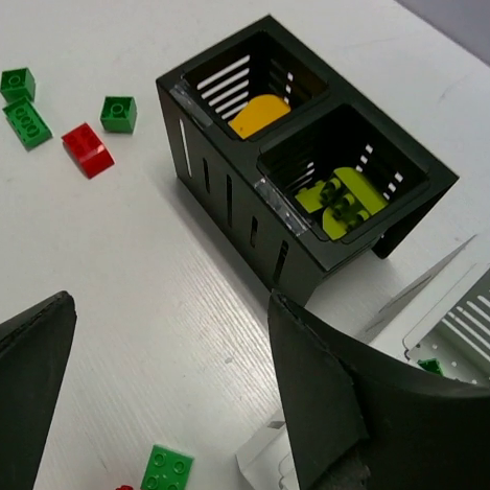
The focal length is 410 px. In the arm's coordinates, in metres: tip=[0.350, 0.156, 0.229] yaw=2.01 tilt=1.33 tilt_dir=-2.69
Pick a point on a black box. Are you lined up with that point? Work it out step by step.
Black box: at (247, 180)
Spot straight below the gripper: (197, 386)
Error right in the picture: about 0.039 m
Error up in the picture: about 0.108 m
Picture right, in the arm's axes = (cos(yaw), sin(yaw)) = (cos(2.01), sin(2.01)) = (-0.425, 0.905)
Picture up, in the arm's axes = (-sin(yaw), cos(yaw)) = (-0.905, -0.425)
Move = error right * picture right + error up * picture up = 0.039 * (-0.425, 0.905) + 0.108 * (-0.905, -0.425) = (-0.114, -0.011) m
Goal = tip + move = (0.350, 0.156) + (-0.114, -0.011) = (0.236, 0.145) m
Distance to move = sqrt((-0.114)^2 + (-0.011)^2) = 0.115 m
Lined up (within 0.02 m)? 0.115 >= 0.02, so no
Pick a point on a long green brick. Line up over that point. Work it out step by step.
Long green brick: at (31, 130)
Spot straight below the gripper: (197, 386)
Error right in the picture: about -0.184 m
Error up in the picture: about 0.273 m
Picture right, in the arm's axes = (cos(yaw), sin(yaw)) = (cos(2.01), sin(2.01)) = (-0.425, 0.905)
Picture up, in the arm's axes = (-sin(yaw), cos(yaw)) = (-0.905, -0.425)
Move = error right * picture right + error up * picture up = -0.184 * (-0.425, 0.905) + 0.273 * (-0.905, -0.425) = (-0.169, -0.283) m
Goal = tip + move = (0.350, 0.156) + (-0.169, -0.283) = (0.181, -0.127) m
Distance to move = sqrt((-0.169)^2 + (-0.283)^2) = 0.330 m
Lined up already (within 0.02 m)? 0.330 >= 0.02, so no
